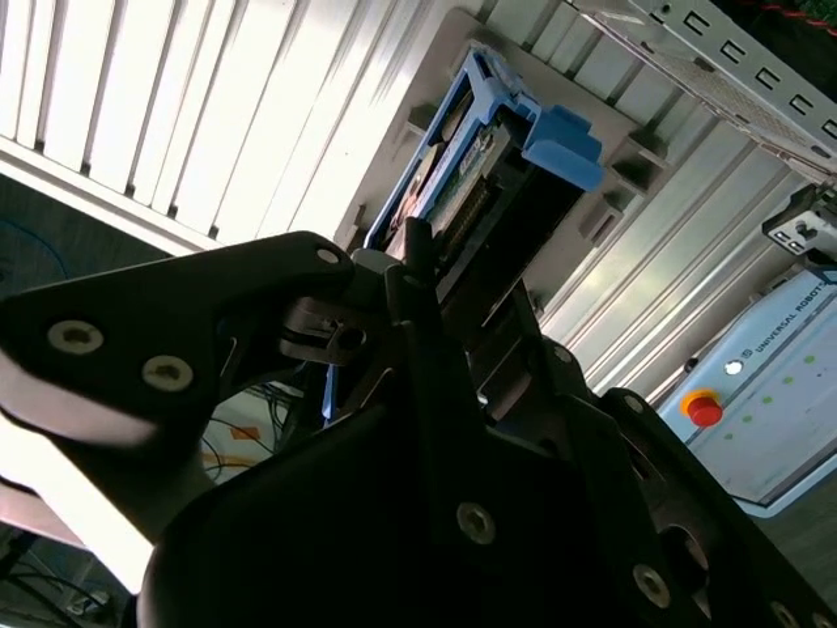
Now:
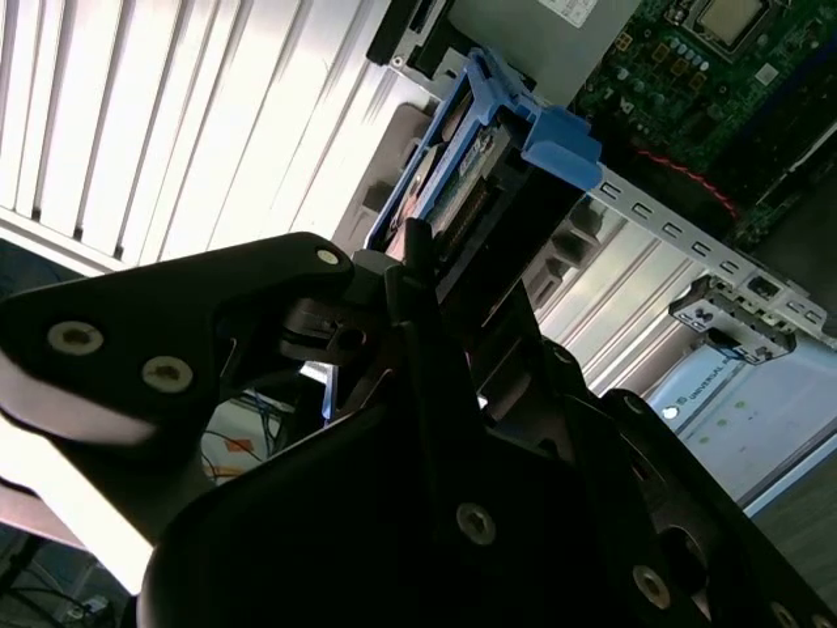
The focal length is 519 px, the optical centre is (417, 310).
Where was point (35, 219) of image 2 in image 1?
[39, 150]
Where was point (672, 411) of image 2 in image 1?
[736, 366]
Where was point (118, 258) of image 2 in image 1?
[129, 196]
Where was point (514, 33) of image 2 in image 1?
out of view
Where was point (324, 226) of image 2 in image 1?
[359, 157]
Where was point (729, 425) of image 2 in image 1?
[794, 383]
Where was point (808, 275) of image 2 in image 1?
out of view
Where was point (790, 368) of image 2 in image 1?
out of view
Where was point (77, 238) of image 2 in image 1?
[85, 173]
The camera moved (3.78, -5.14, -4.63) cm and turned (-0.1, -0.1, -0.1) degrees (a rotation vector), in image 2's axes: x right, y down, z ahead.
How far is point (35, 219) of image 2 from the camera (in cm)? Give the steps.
Same point in image 1: (39, 150)
Lens distortion: small
Without the rotation = (39, 150) rotated by (0.1, 0.1, 0.1) degrees = (40, 149)
Disparity in y = 149 - 219 = -70 px
Pixels from centre = 149 - 310 = -161 px
Depth = (focal length · move down - pixels from centre · move ahead) / disparity = (519 · (-5.14) - (-161) · (-4.63)) / (-70) = (-2667.66 - 745.43) / (-70) = -3413.09 / (-70) = 48.8 cm
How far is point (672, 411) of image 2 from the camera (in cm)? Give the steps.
Same point in image 1: (736, 366)
Lens distortion: small
Without the rotation = (736, 366) rotated by (0.1, 0.1, 0.1) degrees = (737, 366)
Disparity in x = 737 - 672 = 65 px
Pixels from centre = 737 - 417 = 320 px
Depth = (focal length · move right - pixels from centre · move ahead) / disparity = (519 · 3.78 - 320 · (-4.63)) / 65 = (1961.82 - (-1481.6)) / 65 = 3443.42 / 65 = 53.0 cm
